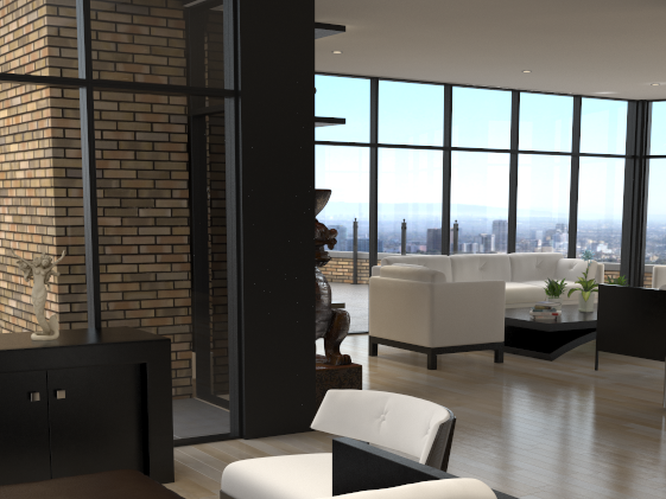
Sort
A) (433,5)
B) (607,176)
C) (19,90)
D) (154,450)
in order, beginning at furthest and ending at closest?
1. (607,176)
2. (433,5)
3. (19,90)
4. (154,450)

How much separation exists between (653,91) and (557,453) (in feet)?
25.1

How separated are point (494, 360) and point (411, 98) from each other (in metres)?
3.58

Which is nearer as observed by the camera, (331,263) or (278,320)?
(278,320)

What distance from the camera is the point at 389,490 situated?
2214 mm

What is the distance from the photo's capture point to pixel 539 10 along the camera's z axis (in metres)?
7.39

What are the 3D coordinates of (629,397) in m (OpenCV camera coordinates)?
(2.20, 1.09, 7.61)

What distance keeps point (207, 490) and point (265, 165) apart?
2.03 meters

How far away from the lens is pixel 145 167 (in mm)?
5980

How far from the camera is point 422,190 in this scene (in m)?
11.8

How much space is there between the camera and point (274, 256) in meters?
6.30

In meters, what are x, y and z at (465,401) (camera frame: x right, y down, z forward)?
(0.96, 1.10, 7.48)

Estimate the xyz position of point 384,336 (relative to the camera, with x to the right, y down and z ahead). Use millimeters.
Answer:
(465, 789, 9511)

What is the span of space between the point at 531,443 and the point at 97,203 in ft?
9.31

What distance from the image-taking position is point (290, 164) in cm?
633

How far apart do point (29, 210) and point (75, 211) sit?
244 millimetres

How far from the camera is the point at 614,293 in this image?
871 centimetres

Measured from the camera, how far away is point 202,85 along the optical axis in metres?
6.14

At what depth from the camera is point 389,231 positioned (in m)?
11.6

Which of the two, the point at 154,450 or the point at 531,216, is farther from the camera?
the point at 531,216

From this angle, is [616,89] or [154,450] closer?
[154,450]

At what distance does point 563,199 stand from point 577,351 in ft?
10.8

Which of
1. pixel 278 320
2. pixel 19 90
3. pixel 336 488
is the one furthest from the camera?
pixel 278 320
